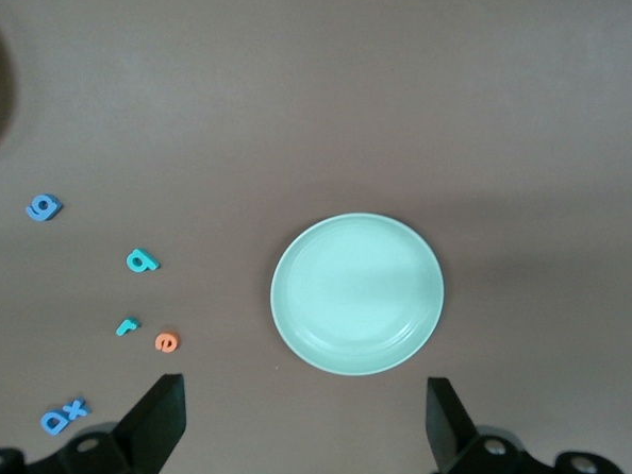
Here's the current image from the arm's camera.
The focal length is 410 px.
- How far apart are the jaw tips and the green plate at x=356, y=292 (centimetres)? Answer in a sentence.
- The green plate at x=356, y=292 sits 33.0 cm from the gripper's fingertips.
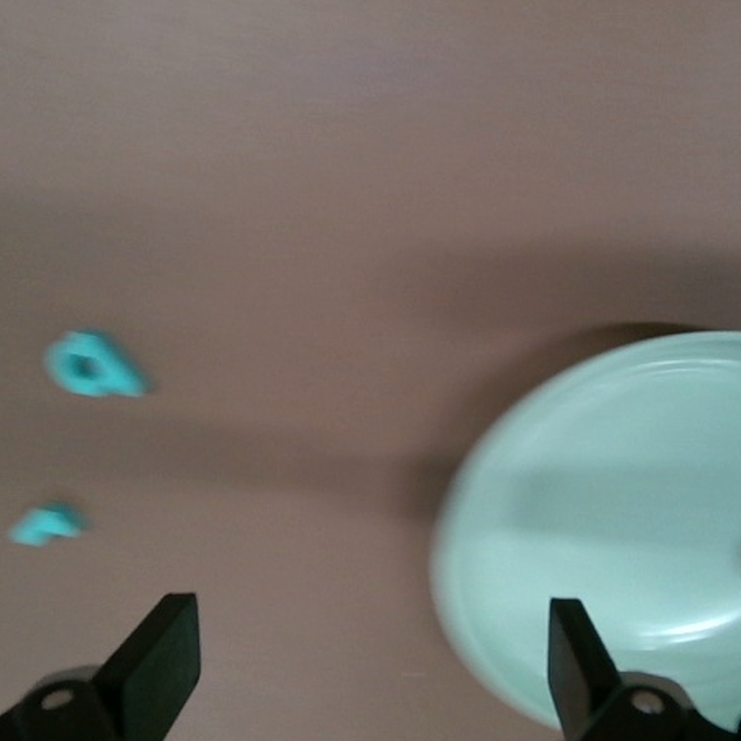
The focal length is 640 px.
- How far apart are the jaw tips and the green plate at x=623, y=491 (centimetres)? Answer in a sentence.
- The green plate at x=623, y=491 sits 14.4 cm from the gripper's fingertips.
